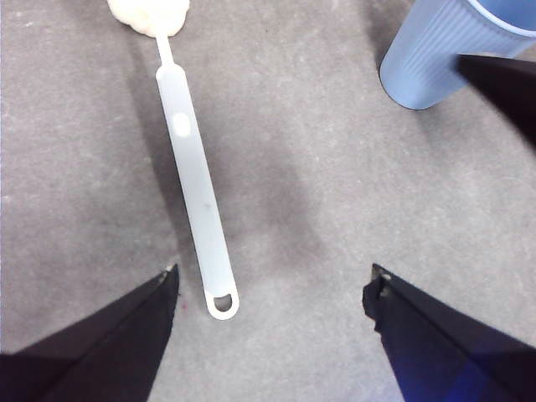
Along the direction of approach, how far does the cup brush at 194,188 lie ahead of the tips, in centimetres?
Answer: 12.0 centimetres.
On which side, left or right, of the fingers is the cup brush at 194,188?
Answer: Left.
